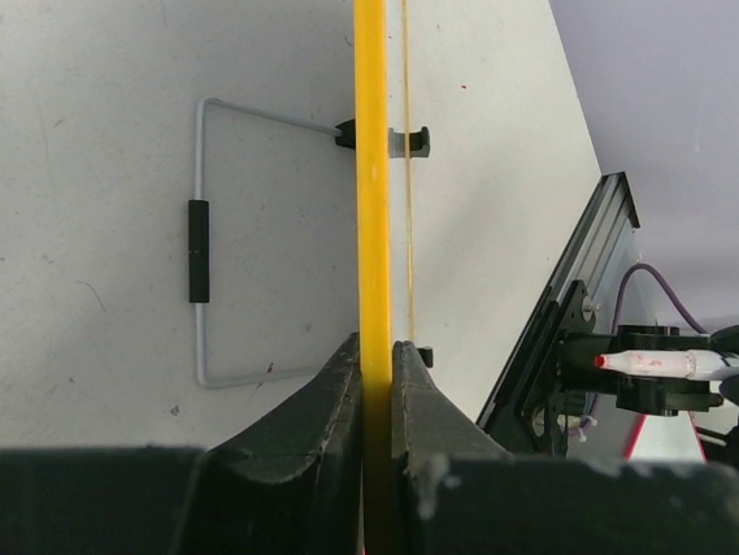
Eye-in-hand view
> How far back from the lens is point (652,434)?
72.5 cm.
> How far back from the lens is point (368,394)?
11.0 cm.
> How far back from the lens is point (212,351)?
30.1 cm.
